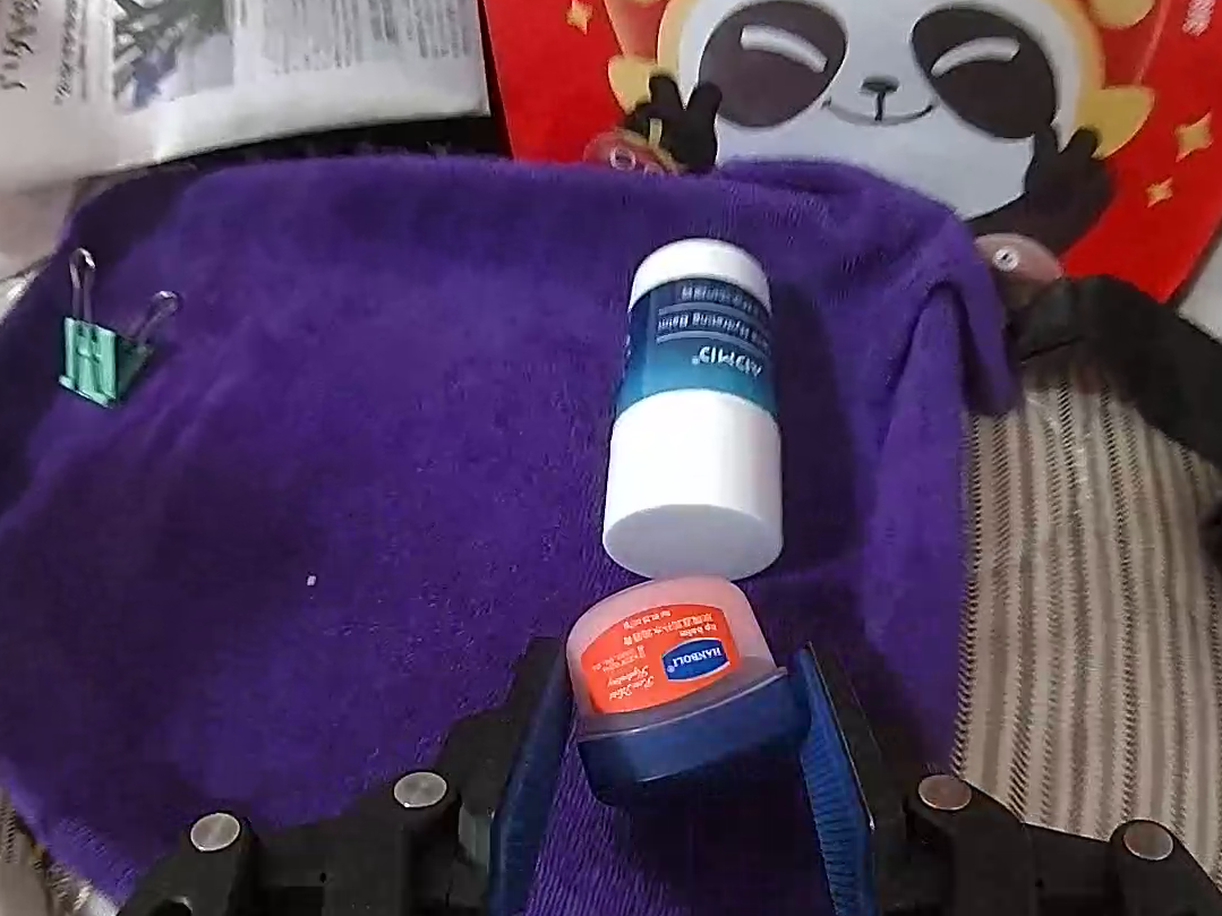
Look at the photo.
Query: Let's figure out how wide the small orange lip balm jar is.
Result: 33 mm
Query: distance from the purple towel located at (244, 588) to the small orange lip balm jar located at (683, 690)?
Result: 120 mm
